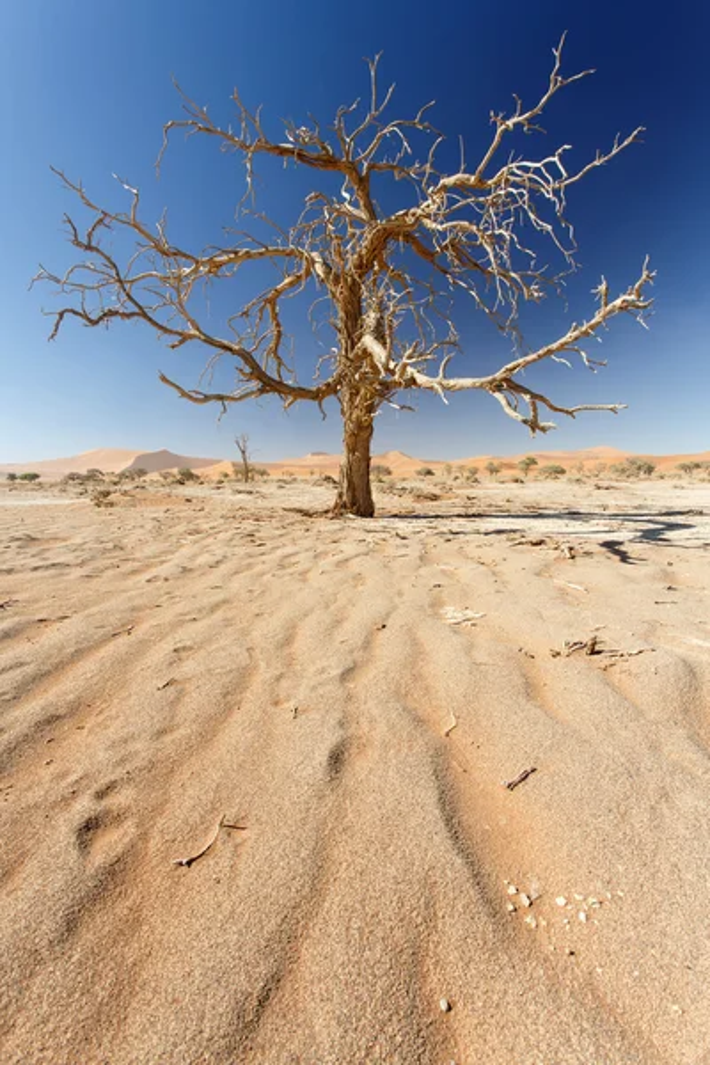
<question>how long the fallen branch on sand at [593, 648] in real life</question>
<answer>0.45 metres</answer>
